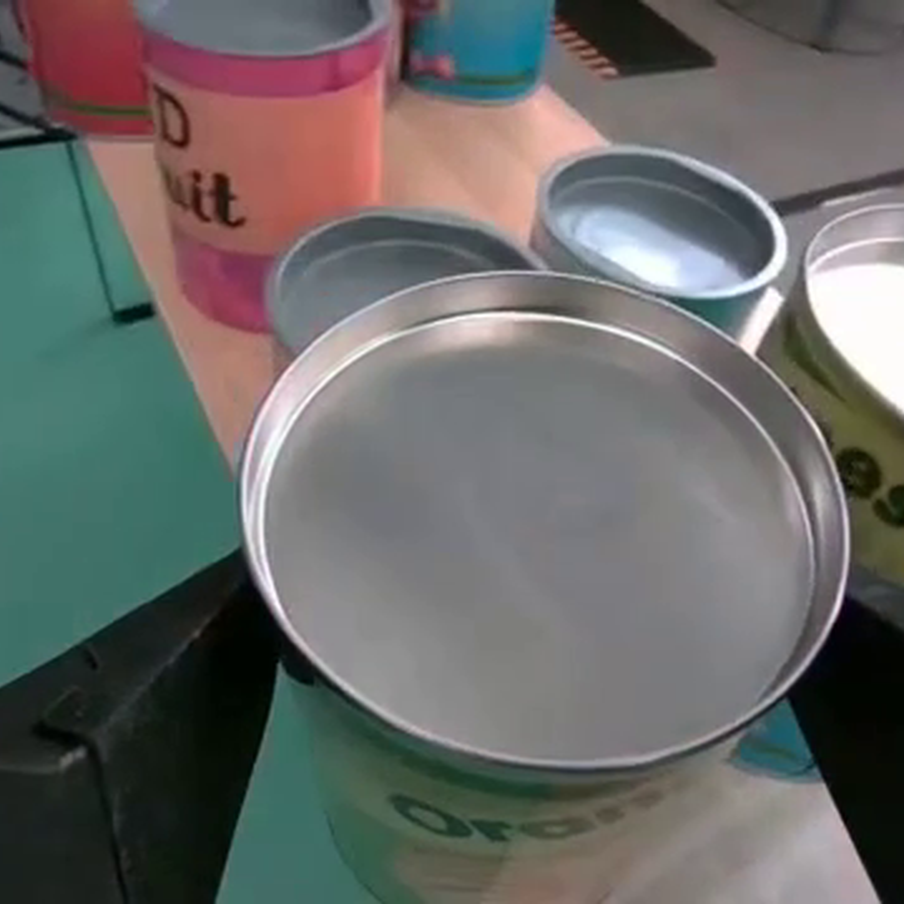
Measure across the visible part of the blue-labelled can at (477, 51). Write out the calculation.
Real span: about 5.7 cm
Edge pixels: (408, 51), (543, 51)
Apparent span = 543 - 408 = 135 px
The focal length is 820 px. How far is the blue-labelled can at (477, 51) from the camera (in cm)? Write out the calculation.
Depth = focal length * real span / apparent span = 820 * 5.7 / 135 = 34.6 cm
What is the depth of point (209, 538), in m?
0.361
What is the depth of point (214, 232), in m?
0.219
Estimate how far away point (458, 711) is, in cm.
7.8
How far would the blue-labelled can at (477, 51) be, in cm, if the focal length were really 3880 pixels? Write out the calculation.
Depth = focal length * real span / apparent span = 3880 * 5.7 / 135 = 163.8 cm
